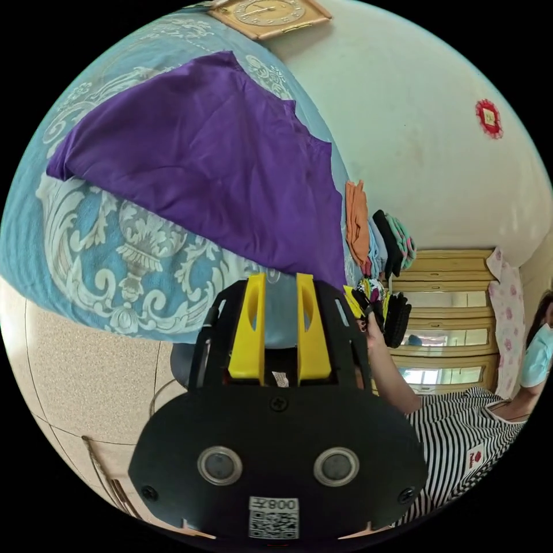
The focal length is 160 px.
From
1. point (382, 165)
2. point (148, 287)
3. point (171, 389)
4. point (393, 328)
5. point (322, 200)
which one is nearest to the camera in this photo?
point (148, 287)

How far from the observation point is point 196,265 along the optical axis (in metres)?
0.150

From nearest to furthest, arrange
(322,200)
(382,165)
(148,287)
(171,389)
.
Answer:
1. (148,287)
2. (322,200)
3. (171,389)
4. (382,165)

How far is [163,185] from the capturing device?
0.376 feet

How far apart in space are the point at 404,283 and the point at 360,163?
1.241 metres

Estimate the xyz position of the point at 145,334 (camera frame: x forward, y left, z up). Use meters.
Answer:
(0.124, 0.134, -0.056)

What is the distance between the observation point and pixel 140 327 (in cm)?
11.5

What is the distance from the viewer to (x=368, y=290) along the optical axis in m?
0.877

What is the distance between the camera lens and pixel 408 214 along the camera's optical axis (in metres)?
1.023

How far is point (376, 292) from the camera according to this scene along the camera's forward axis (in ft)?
2.809

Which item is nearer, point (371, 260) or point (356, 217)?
point (356, 217)

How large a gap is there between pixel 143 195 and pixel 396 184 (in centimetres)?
132.2

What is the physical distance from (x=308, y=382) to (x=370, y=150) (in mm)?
1140

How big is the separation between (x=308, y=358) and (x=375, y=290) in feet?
3.204

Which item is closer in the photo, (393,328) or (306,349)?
(306,349)

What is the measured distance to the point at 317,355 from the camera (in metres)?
0.068

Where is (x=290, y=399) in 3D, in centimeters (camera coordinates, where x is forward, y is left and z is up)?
(4.8, -0.4, -4.3)

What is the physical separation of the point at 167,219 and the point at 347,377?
0.182 metres

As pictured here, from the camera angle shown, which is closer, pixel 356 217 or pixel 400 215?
pixel 356 217

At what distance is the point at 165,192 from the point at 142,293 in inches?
3.72

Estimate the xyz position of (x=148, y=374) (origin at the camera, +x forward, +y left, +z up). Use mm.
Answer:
(481, 553, -404)

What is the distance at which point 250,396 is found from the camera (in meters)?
0.049

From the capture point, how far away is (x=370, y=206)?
1.104 meters
